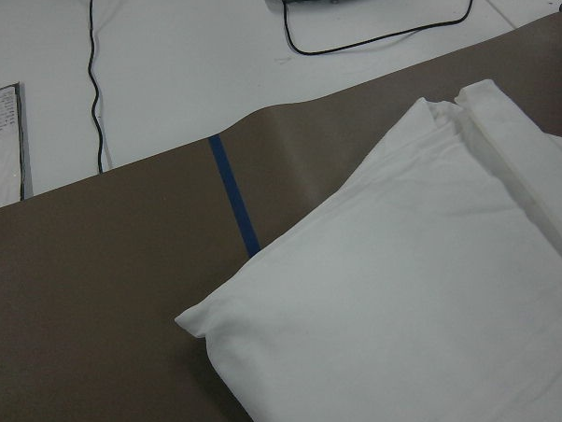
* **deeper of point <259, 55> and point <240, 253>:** point <259, 55>
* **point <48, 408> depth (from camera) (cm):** 28.7
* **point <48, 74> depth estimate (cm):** 60.6
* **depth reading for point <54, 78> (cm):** 60.0
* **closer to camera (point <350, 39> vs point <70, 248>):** point <70, 248>
